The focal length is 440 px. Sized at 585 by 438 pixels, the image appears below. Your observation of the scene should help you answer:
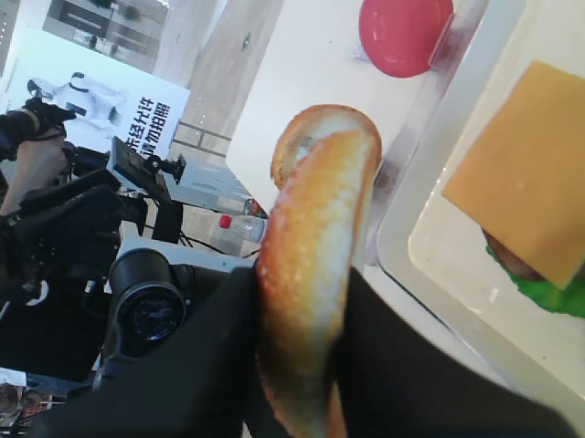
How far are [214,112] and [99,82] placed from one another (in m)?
1.340

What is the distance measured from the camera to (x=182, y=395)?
0.062 metres

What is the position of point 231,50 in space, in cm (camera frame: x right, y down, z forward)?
(-54.0, -131.3, 380.5)

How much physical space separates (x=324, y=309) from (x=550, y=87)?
0.190 metres

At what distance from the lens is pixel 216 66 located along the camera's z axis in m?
4.039

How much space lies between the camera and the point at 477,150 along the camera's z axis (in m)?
0.246

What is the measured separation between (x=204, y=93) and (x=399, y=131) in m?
3.985

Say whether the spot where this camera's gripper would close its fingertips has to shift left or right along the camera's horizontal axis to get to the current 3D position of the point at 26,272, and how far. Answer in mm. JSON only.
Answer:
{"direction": "left", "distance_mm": 201}

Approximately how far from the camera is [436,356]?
7.6 cm

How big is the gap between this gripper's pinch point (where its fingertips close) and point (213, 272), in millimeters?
366

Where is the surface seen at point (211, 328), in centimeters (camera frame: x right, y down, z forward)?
(-1.6, 2.4, 8.5)

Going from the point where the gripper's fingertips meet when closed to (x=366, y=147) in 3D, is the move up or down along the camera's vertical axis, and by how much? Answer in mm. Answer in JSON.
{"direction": "up", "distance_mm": 40}

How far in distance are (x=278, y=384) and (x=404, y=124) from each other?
32.1 centimetres

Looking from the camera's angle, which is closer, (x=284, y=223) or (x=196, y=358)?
(x=196, y=358)

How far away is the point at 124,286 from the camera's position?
41.5cm

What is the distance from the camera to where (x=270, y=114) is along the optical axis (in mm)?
649

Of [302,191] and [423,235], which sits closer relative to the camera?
[302,191]

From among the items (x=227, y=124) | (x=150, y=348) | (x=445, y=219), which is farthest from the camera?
(x=227, y=124)

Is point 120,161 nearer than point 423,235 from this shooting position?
No

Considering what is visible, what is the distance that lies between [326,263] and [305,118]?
0.261 m

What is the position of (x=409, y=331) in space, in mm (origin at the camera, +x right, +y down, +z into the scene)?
(21, 24, 84)

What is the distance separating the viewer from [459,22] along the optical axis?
0.354m

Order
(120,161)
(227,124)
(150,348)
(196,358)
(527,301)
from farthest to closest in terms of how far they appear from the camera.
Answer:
(227,124), (120,161), (150,348), (527,301), (196,358)

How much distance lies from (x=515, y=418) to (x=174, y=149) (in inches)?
117.59

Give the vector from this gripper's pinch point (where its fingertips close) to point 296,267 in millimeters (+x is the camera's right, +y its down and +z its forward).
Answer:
(1, -11, -23)

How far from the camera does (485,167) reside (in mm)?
238

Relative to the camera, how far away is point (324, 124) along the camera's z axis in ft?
1.154
